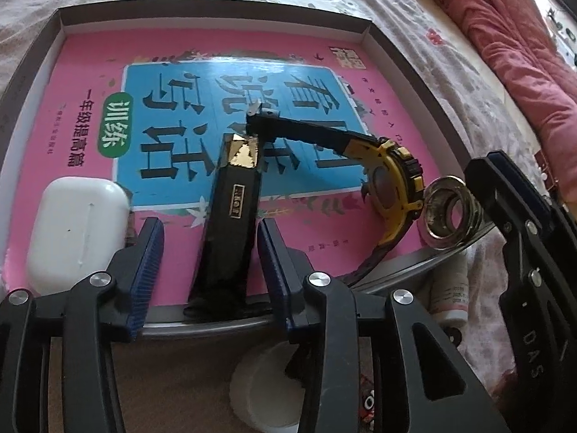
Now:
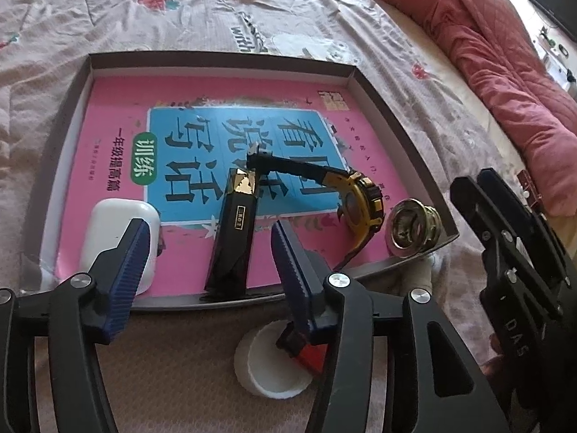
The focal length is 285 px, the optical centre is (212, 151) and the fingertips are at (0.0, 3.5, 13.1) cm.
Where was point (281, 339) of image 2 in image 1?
[290, 366]
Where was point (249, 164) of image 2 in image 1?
[250, 128]
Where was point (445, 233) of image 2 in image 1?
[483, 221]
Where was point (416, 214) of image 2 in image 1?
[454, 195]
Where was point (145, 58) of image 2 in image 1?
[122, 8]
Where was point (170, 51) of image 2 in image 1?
out of view
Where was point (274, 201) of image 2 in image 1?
[282, 177]
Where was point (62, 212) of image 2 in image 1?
[14, 196]
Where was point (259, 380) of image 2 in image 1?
[261, 413]
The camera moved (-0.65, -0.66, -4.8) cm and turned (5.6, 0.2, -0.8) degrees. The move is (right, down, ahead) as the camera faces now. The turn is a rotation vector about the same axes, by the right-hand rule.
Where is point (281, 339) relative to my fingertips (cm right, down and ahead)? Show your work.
Same point in image 1: (290, 366)
Lens distortion: too large to triangulate
Depth by eye: about 12.8 cm
Right of the camera: about 3.7 cm
Down from the camera: about 10.3 cm
Offset = (right, down, depth) - fingertips = (3.7, 10.3, 12.8) - (0.0, 3.5, 13.1) = (3.7, 6.8, -0.3) cm
Would closing now pinch that exact spot? no
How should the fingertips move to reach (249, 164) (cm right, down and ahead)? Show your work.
Same point in image 1: (250, 128)
Lens distortion: small
With the camera's turn undone = (250, 128) rotated by (-5.6, -0.2, 0.8) degrees = (249, 156)
Disparity in y = 156 - 164 = -8 px, too small to triangulate
Depth by eye: about 20.3 cm
Right of the camera = (x - centre x) * depth / focal length = (249 - 212) * 20.3 / 285 = 2.6 cm
Down from the camera = (y - centre y) * depth / focal length = (164 - 151) * 20.3 / 285 = 0.9 cm
Offset = (right, down, depth) - fingertips = (2.6, 0.9, 20.3) - (0.0, 3.5, 13.1) = (2.6, -2.6, 7.2) cm
Would closing now pinch that exact spot? no
